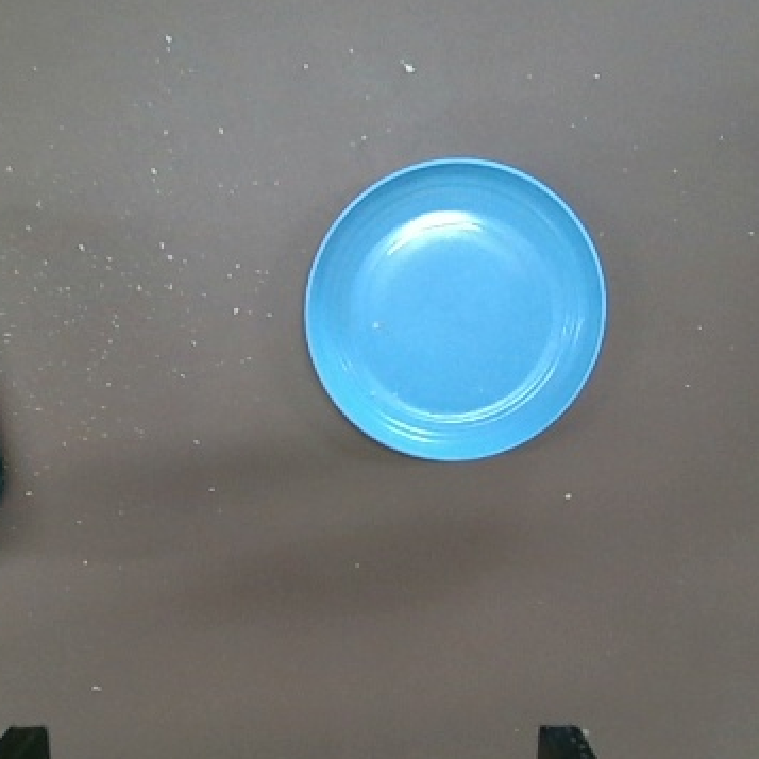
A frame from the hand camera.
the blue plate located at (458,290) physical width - 196 mm
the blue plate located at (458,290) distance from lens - 552 mm
